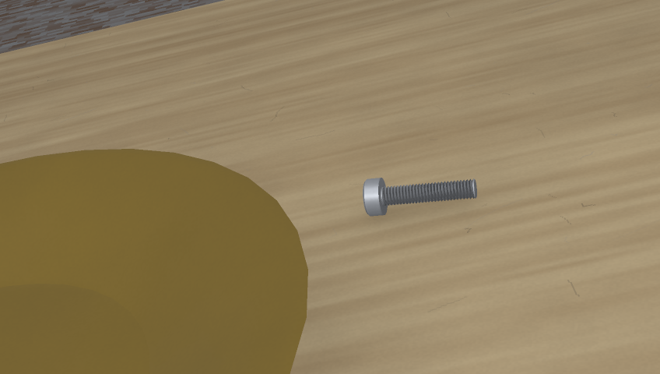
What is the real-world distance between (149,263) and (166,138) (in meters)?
0.09

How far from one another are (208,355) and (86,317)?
48 mm

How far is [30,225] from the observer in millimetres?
257

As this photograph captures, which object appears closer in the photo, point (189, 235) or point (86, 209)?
point (189, 235)

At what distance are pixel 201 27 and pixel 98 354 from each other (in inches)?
8.40

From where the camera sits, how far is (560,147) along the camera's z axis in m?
0.25

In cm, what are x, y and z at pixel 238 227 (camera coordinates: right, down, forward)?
(-2.1, 0.9, 22.0)

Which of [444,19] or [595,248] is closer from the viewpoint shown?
[595,248]

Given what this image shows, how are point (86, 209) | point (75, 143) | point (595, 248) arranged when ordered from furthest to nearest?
point (75, 143), point (86, 209), point (595, 248)

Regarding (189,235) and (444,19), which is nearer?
(189,235)

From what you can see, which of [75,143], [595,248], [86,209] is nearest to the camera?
[595,248]

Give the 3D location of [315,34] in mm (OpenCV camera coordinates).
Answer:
(-5, -58, 364)

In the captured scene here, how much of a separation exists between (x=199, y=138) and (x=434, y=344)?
0.14 metres

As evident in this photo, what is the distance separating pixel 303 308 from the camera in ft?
0.60

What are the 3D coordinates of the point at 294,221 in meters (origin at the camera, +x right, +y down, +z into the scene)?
(-0.009, 0.009, 0.251)

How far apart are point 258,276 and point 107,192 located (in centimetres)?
7.1

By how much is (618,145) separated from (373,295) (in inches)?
3.14

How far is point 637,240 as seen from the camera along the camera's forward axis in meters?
0.21

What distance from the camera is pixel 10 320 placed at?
23.4cm

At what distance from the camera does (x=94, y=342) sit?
218 millimetres

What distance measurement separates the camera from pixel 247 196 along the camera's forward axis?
0.23m

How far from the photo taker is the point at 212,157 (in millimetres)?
294

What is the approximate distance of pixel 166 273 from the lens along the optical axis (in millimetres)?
226
